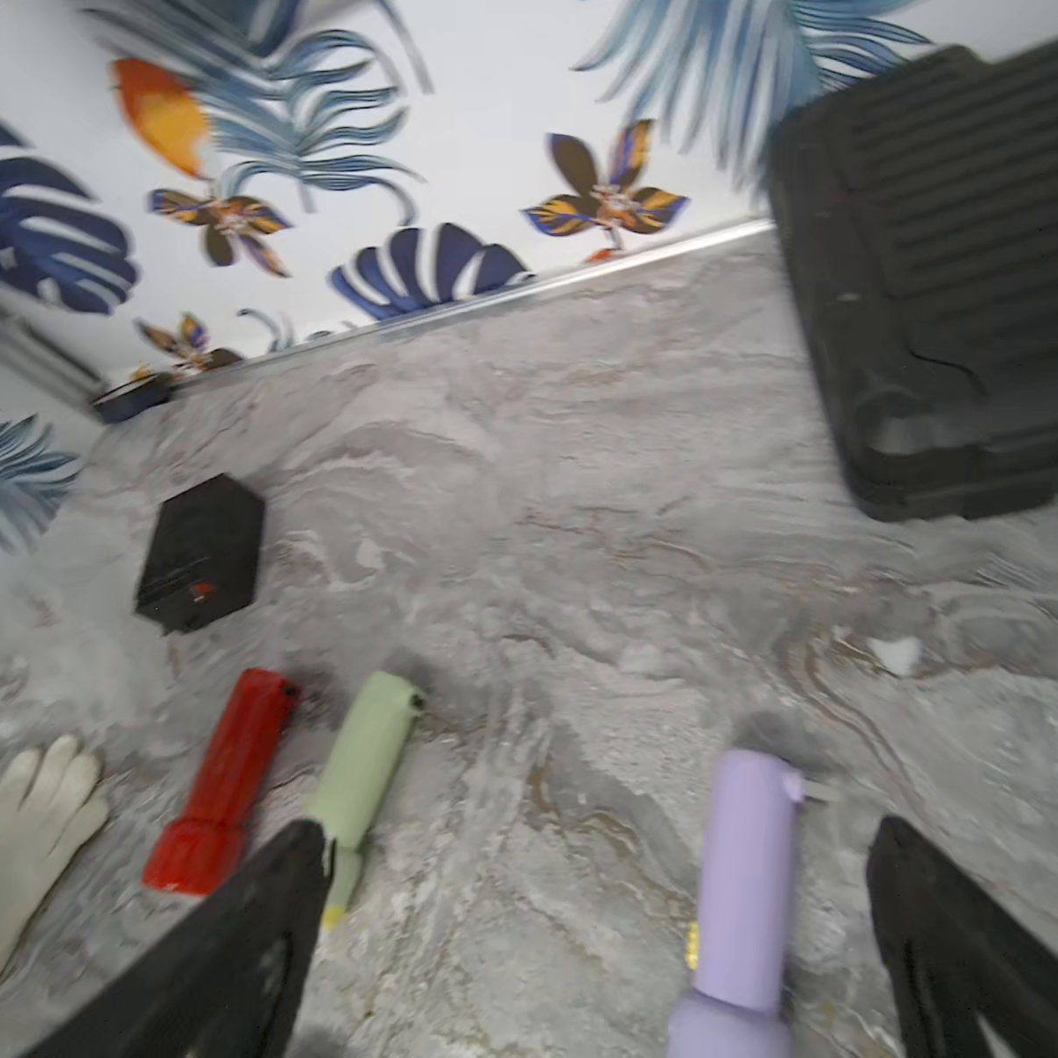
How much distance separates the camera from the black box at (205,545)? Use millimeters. 451mm
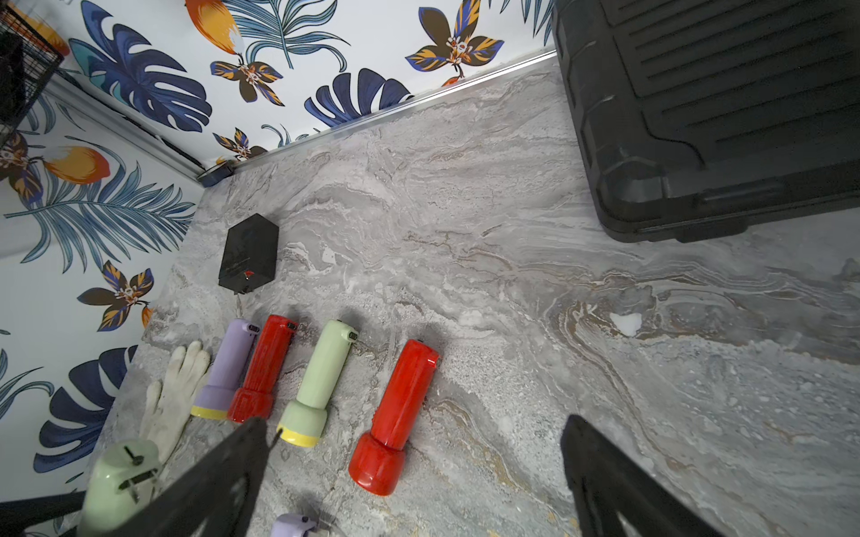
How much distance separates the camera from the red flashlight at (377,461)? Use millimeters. 257mm
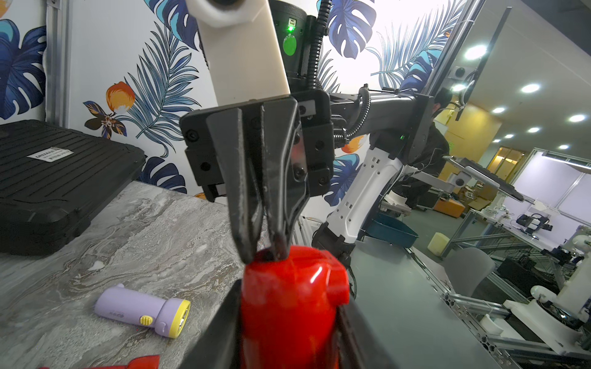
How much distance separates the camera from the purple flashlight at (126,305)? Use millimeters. 304mm
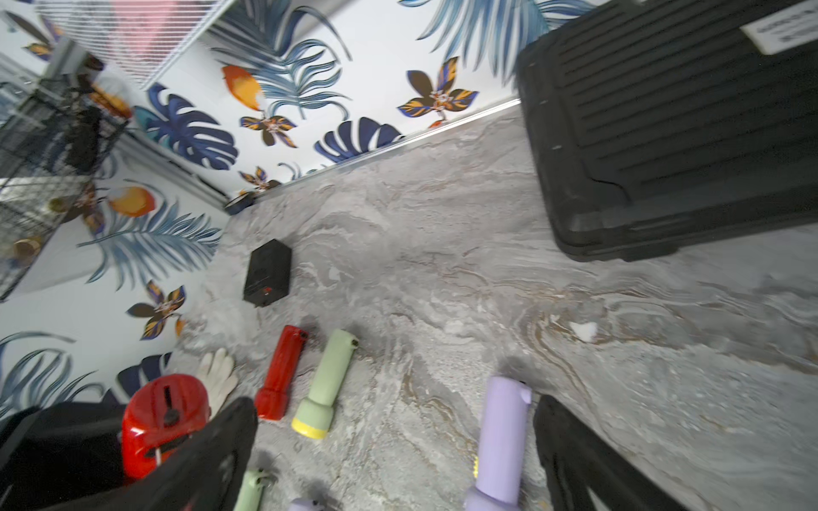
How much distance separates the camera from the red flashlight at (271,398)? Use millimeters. 401mm
